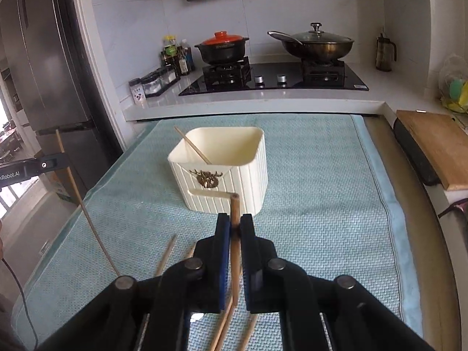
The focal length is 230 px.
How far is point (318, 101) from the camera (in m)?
0.678
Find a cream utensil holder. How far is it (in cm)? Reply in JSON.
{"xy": [236, 150], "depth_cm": 47.0}
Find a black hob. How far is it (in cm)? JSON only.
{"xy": [240, 76], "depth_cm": 94.0}
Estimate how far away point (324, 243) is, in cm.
34.5
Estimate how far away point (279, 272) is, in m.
0.072
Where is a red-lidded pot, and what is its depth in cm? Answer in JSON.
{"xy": [225, 47], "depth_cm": 88.1}
